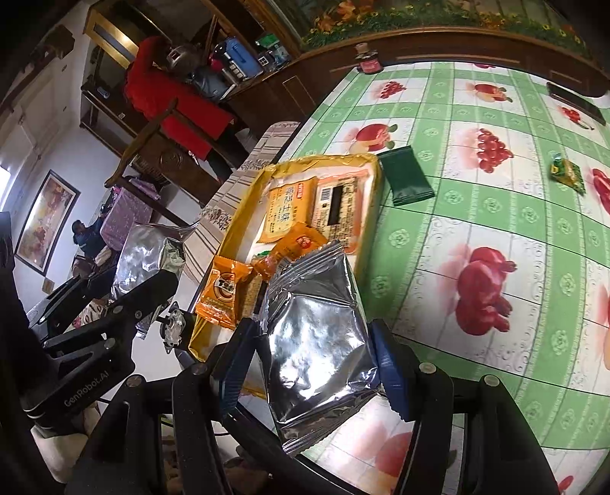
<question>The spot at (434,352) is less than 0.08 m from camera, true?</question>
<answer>no</answer>
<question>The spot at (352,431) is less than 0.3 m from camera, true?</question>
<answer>yes</answer>
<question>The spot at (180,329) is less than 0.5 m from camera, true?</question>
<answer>yes</answer>
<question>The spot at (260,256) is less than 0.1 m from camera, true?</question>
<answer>no</answer>
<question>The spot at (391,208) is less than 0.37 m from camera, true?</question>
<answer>yes</answer>
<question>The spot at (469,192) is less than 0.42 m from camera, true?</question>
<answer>yes</answer>
